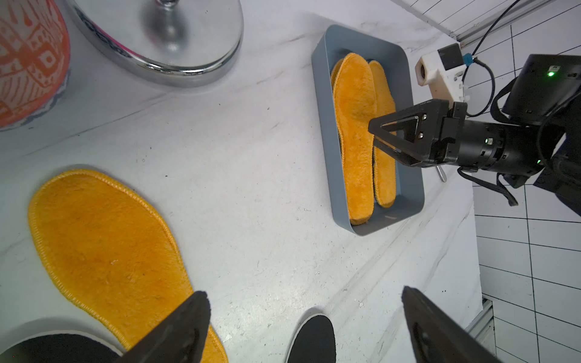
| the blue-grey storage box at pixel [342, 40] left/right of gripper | right |
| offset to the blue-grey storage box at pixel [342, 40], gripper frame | 6.4 cm to the right, then 12.6 cm up, then 28.9 cm forward |
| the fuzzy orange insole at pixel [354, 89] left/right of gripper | right |
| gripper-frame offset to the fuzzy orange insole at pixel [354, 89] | 8.5 cm to the right, then 6.5 cm up, then 27.1 cm forward |
